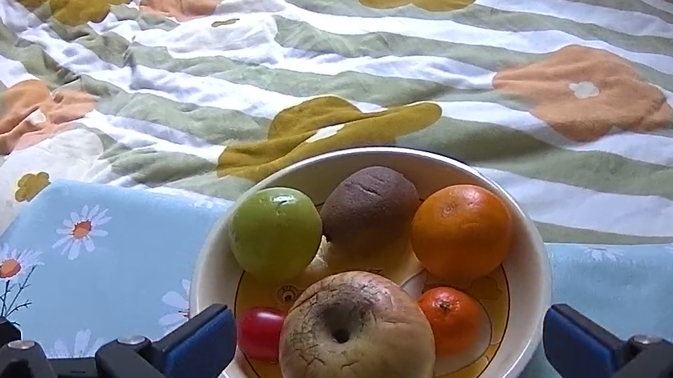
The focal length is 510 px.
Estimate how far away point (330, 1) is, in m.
0.983
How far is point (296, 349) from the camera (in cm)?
20.9
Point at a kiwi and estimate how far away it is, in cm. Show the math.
Pixel: (366, 212)
Edges: (328, 240), (408, 180)
Size in the image = √((408 - 328)² + (240 - 180)²) = 100 px
Real size ≈ 6.1 cm
Depth = focal length × real size / size in the image = 510 × 6.1 / 100 = 31.1 cm
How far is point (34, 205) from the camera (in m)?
0.358
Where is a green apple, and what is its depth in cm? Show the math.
Pixel: (276, 228)
Edges: (275, 187), (275, 281)
Size in the image = 281 - 187 = 94 px
Real size ≈ 5.3 cm
Depth = focal length × real size / size in the image = 510 × 5.3 / 94 = 28.8 cm
